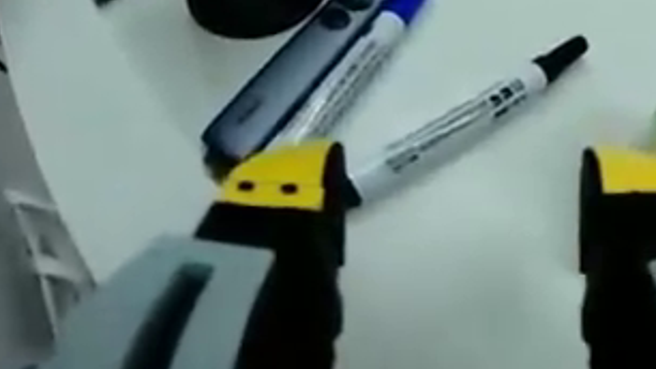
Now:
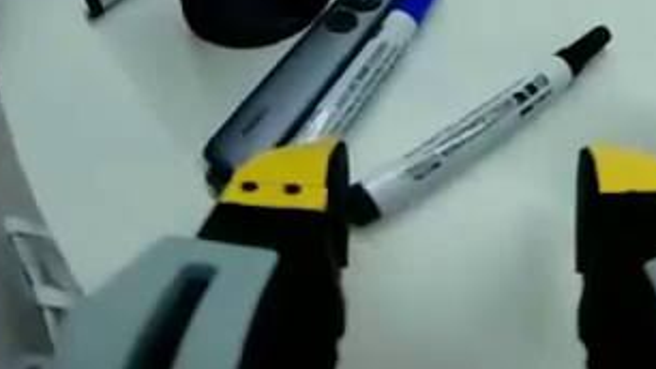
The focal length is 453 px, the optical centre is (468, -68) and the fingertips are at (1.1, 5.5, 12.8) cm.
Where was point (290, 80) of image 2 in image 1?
[285, 72]
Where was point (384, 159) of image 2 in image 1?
[369, 150]
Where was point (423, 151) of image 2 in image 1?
[404, 144]
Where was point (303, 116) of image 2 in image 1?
[295, 107]
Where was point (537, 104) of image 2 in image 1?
[511, 107]
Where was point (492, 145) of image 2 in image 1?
[468, 142]
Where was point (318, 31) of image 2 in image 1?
[313, 26]
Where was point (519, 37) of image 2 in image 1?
[502, 41]
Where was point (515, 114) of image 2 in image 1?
[490, 116]
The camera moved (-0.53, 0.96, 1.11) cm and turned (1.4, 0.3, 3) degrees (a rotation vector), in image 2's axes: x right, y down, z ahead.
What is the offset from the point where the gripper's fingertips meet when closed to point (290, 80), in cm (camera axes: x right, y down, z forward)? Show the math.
In image 1: (285, 72)
Lens distortion: too large to triangulate
Depth by eye ≈ 15.7 cm
Right of the camera ≈ -6.8 cm
Down from the camera ≈ 5.7 cm
Offset = (right, down, depth) - fingertips = (-6.8, 5.7, 15.7) - (1.1, 5.5, 12.8) = (-7.9, 0.2, 2.9) cm
Between the fingers? no
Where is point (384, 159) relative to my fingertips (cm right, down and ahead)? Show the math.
In image 1: (369, 150)
Lens distortion: too large to triangulate
Depth by eye ≈ 14.5 cm
Right of the camera ≈ -3.0 cm
Down from the camera ≈ 8.1 cm
Offset = (right, down, depth) - fingertips = (-3.0, 8.1, 14.5) - (1.1, 5.5, 12.8) = (-4.1, 2.6, 1.7) cm
Between the fingers? no
